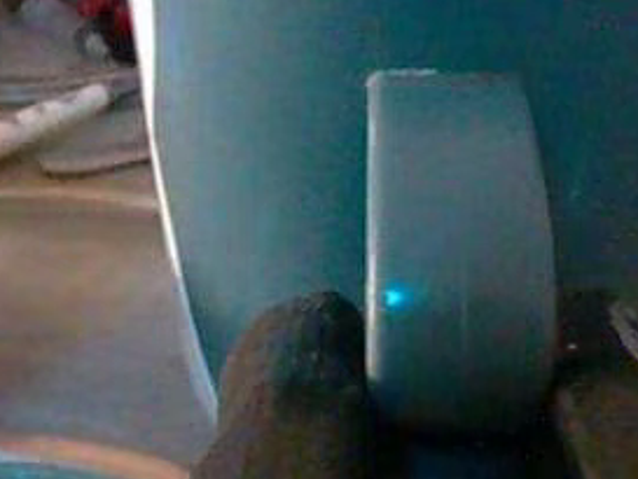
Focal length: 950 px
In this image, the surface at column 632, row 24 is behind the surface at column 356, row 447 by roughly twenty-three millimetres.
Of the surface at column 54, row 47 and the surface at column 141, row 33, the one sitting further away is the surface at column 54, row 47.
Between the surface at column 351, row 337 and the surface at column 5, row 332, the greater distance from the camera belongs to the surface at column 5, row 332.
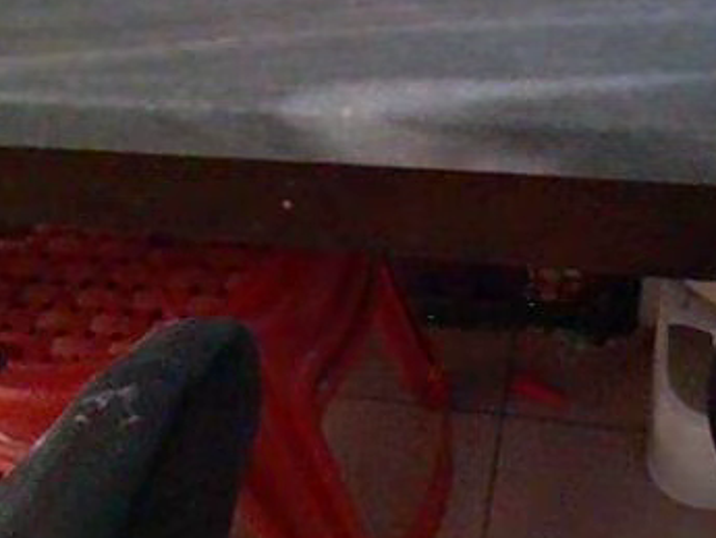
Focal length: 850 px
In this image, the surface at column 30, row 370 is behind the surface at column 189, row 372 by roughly four hundred two millimetres.
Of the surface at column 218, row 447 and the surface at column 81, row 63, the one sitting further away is the surface at column 81, row 63.
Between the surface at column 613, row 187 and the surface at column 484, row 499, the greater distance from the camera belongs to the surface at column 484, row 499.
